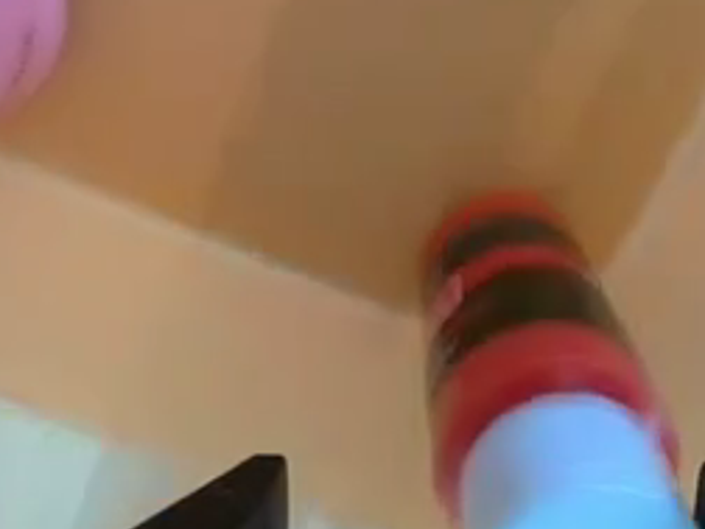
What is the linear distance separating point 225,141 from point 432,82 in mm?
42

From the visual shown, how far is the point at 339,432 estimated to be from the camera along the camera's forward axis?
8.07 inches

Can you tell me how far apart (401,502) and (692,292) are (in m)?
0.082

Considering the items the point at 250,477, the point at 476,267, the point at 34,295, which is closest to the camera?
the point at 250,477

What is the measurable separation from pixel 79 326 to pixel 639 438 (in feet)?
0.442

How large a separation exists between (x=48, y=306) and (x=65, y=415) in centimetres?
2.7

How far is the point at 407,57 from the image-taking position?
0.573 feet

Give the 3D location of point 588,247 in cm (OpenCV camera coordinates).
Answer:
(4.9, -0.3, 18.7)

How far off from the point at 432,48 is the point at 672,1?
45mm

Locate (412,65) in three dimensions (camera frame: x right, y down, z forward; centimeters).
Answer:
(1.2, -3.7, 17.5)

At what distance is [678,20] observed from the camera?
170 mm

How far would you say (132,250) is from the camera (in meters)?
0.191

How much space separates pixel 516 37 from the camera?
0.566 feet

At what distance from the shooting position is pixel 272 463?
10.3 centimetres

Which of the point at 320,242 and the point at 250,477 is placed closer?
the point at 250,477

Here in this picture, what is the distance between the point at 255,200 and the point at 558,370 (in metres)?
0.093

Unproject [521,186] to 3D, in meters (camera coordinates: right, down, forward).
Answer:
(0.034, -0.015, 0.182)

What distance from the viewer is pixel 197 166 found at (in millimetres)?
184

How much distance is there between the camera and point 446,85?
176mm

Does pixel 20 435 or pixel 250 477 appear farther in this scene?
pixel 20 435

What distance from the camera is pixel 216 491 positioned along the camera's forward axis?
0.093m

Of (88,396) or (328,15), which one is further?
(88,396)

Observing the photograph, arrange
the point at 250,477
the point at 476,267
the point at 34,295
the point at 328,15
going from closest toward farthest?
1. the point at 250,477
2. the point at 476,267
3. the point at 328,15
4. the point at 34,295
